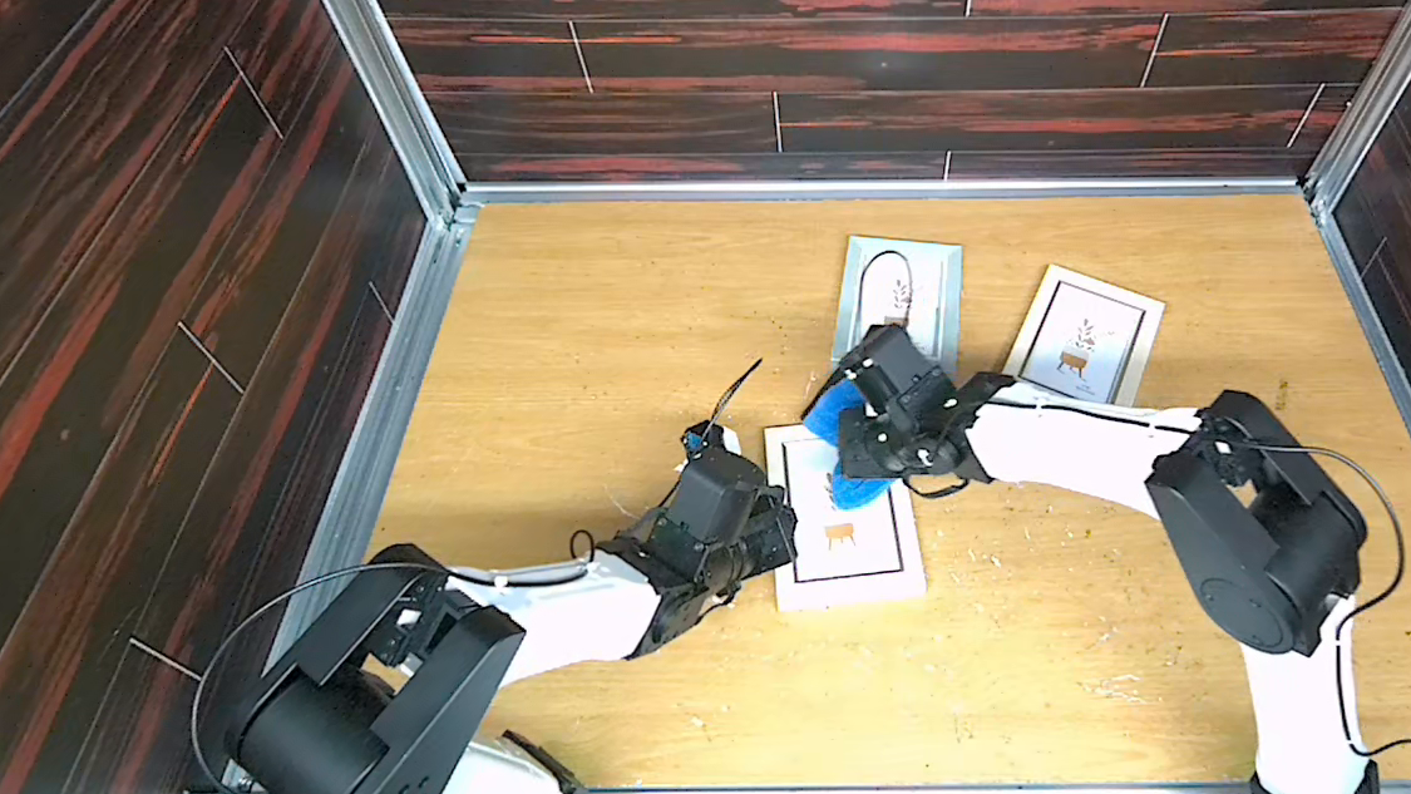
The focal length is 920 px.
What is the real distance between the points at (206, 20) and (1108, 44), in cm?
91.3
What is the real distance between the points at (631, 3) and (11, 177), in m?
0.572
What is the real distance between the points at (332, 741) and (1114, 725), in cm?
64.3
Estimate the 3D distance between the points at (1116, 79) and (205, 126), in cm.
94.8
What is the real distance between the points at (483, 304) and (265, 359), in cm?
26.9
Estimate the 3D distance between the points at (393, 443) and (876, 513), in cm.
53.6
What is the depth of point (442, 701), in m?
0.445
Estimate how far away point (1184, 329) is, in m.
1.091
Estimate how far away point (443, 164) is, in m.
1.219
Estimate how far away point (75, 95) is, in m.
0.668
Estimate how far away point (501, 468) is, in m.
0.979
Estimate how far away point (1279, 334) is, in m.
1.090
